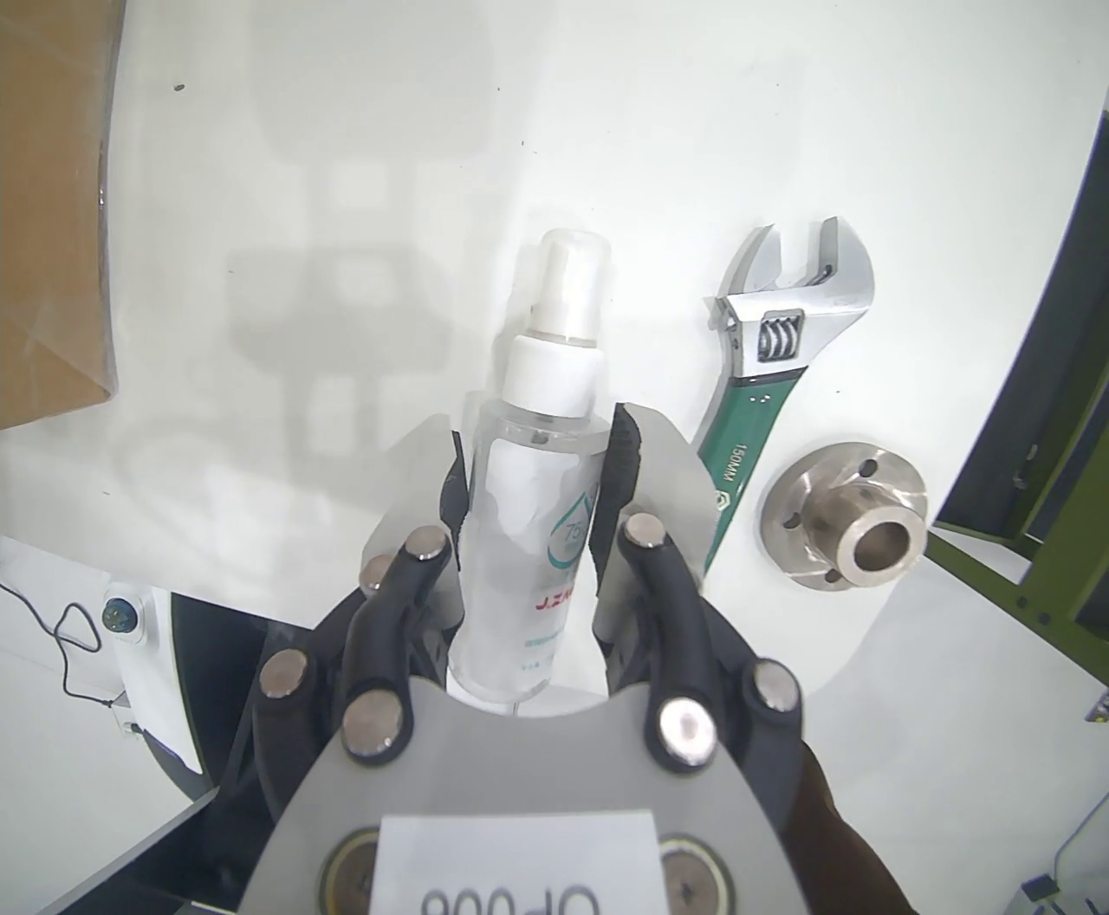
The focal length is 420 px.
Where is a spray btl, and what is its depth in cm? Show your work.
Location: (528, 519)
Edge pixels: (473, 454), (599, 479)
Size in the image = √((599 - 473)² + (479 - 454)²) = 128 px
Real size ≈ 3.5 cm
Depth = focal length · real size / size in the image = 420 · 3.5 / 128 = 11.5 cm
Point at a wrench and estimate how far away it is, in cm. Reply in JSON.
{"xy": [764, 383], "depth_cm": 13.1}
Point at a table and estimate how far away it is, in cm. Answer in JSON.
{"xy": [347, 173], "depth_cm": 12.6}
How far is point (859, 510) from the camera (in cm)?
12.8
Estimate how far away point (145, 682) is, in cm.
52.1
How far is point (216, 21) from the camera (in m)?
0.11
